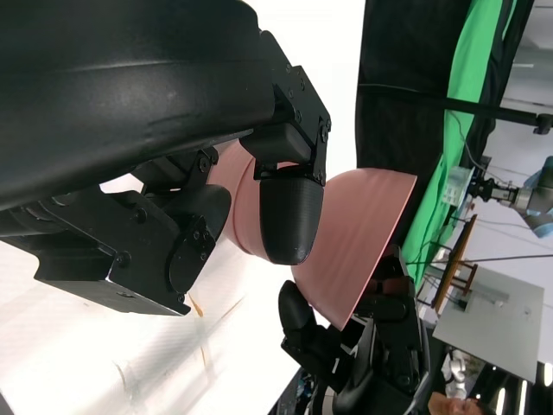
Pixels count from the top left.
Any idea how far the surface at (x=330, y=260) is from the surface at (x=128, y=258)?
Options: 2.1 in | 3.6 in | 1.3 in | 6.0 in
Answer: 6.0 in
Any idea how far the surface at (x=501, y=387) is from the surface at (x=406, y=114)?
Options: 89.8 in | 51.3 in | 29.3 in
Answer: 51.3 in
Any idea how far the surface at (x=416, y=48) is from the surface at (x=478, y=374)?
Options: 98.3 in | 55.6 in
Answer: 55.6 in
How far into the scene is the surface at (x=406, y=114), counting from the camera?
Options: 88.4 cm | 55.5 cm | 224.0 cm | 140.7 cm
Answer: 88.4 cm
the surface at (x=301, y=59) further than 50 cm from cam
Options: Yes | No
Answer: No
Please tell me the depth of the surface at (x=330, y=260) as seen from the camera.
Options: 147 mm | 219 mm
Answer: 219 mm
